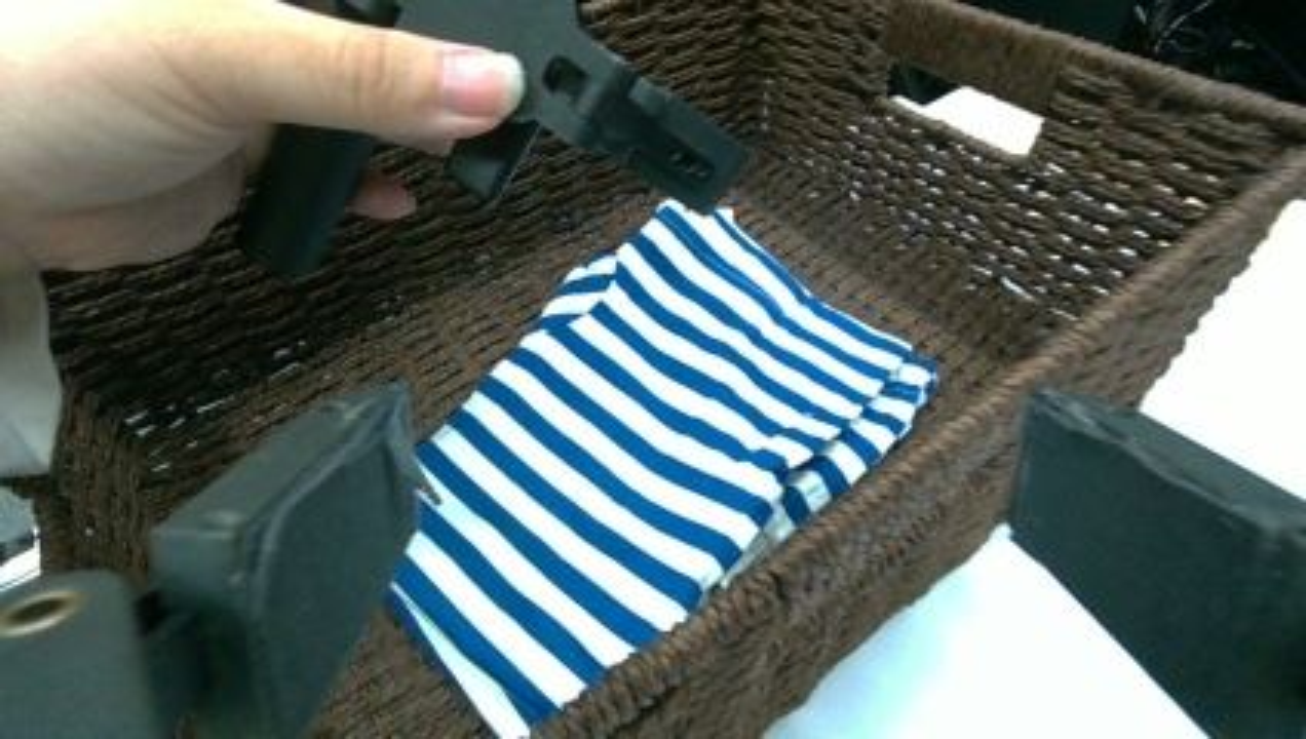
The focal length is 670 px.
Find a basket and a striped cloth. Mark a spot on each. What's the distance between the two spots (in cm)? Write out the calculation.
Basket: pixel (1045, 263), depth ≈ 29.8 cm
Striped cloth: pixel (694, 401), depth ≈ 26.5 cm
Difference in the image plane ≈ 17.0 cm
Depth difference = 29.8 − 26.5 = 3.3 cm
Straight-line distance = √(difference in the image plane² + depth difference²) = √(17.0² + 3.3²) = 17.3 cm
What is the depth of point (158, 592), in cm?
5.6
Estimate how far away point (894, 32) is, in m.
0.304
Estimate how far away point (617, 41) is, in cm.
32.6
